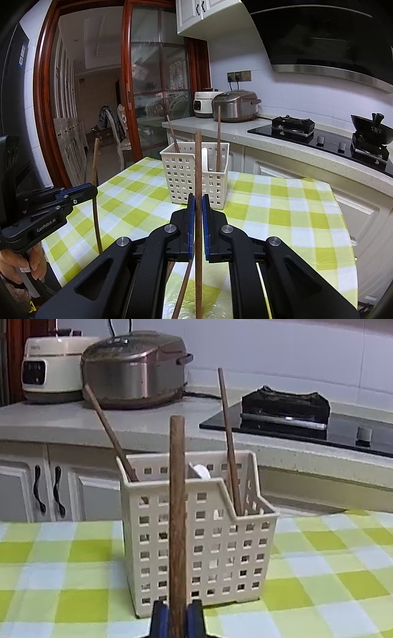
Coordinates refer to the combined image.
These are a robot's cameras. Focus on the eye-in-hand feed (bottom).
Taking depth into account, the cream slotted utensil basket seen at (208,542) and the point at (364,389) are 100.0 cm apart.
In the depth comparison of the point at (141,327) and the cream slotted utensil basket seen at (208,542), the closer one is the cream slotted utensil basket seen at (208,542).
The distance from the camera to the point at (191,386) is 127.1 cm.
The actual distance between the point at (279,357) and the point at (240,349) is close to 13.2 cm.
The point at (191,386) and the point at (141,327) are 29.5 cm apart.
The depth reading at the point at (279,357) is 115.8 cm.
